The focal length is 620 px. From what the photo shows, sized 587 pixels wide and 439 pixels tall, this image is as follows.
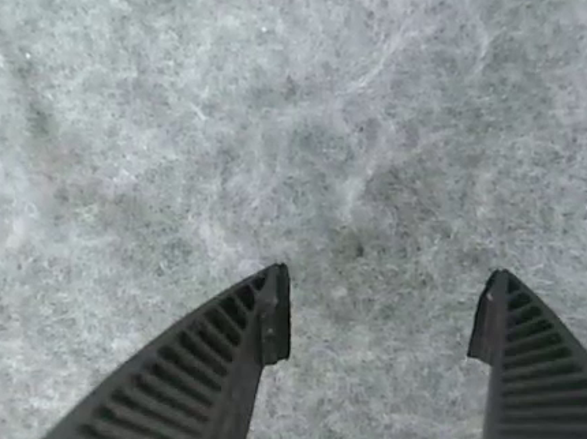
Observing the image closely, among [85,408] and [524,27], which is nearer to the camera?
[85,408]

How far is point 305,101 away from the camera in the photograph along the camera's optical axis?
0.491 feet

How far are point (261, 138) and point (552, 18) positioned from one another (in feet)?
0.255

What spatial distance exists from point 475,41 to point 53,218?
11.1 centimetres

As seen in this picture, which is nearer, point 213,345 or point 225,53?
point 213,345

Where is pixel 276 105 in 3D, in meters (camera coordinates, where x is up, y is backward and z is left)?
(0.028, -0.150, 0.004)

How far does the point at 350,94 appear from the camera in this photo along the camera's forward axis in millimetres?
150

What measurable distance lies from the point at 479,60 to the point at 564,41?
2.2 cm

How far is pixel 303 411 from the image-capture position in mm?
155

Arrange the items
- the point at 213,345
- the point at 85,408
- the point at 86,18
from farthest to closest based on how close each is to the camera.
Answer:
1. the point at 86,18
2. the point at 213,345
3. the point at 85,408

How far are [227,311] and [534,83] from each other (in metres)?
0.094

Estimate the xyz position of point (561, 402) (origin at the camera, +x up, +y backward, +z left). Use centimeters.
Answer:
(-2.7, -9.2, -3.9)

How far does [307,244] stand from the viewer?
0.501 ft

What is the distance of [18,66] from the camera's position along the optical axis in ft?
0.487

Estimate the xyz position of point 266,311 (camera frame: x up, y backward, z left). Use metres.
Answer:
(-0.017, -0.118, 0.005)

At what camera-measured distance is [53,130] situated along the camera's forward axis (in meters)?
0.150

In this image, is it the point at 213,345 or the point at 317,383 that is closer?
the point at 213,345

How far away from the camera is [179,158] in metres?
0.151

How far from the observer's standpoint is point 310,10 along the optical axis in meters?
0.148

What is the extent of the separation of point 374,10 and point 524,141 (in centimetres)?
4.9

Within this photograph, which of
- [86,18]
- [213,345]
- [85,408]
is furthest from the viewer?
[86,18]

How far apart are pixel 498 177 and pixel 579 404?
0.239ft

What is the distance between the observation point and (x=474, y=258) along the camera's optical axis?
15.4 centimetres
